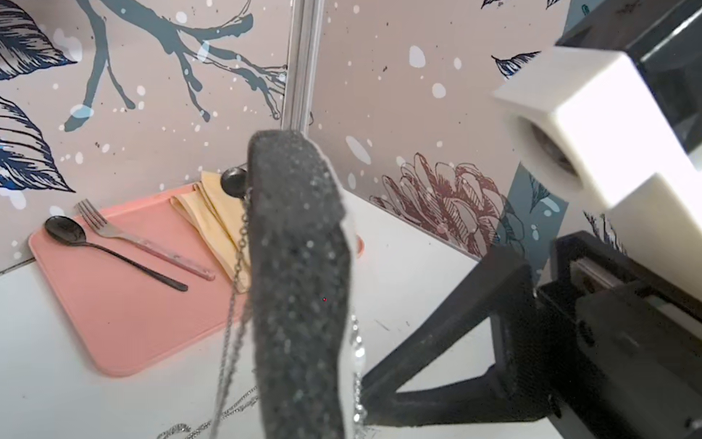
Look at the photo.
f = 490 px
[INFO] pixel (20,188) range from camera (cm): 58.0
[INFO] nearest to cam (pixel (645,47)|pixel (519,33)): pixel (645,47)
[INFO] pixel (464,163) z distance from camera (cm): 79.9
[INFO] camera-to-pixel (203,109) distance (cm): 77.4
